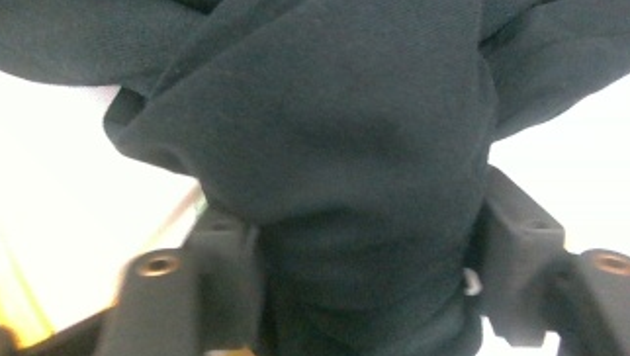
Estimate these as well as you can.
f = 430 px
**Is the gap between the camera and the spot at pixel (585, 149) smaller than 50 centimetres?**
yes

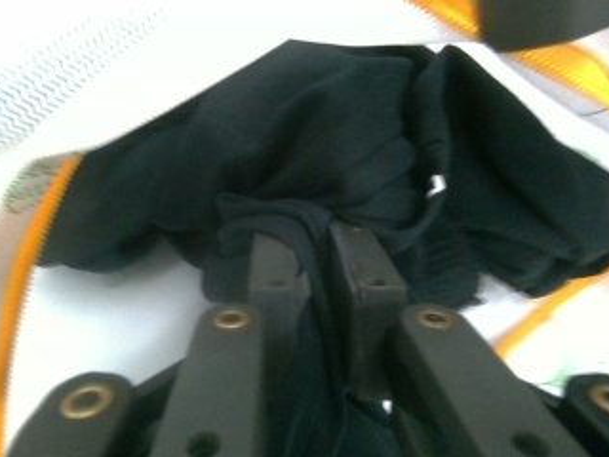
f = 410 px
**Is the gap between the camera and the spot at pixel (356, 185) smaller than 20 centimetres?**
yes

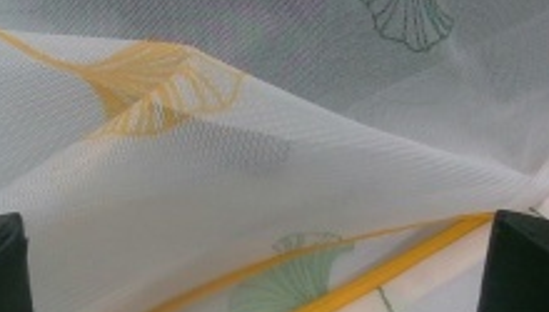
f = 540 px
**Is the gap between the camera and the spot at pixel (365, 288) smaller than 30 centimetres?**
yes

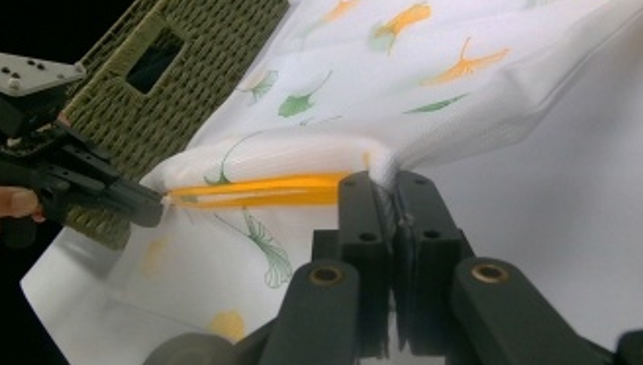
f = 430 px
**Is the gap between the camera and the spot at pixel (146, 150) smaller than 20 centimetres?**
no

